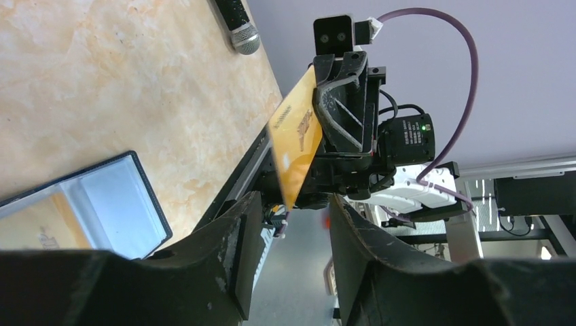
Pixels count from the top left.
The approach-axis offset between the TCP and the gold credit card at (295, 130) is 0.034 metres.
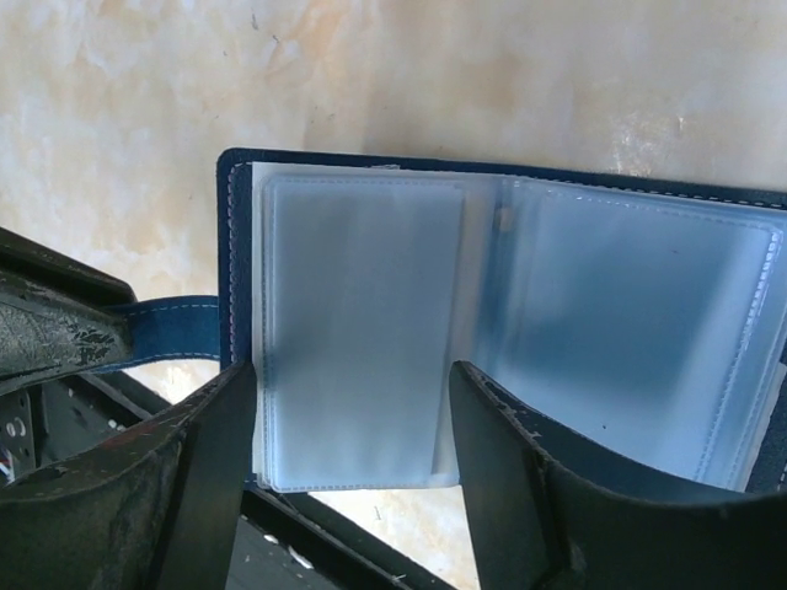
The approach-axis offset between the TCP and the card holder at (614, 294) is 0.008 metres.
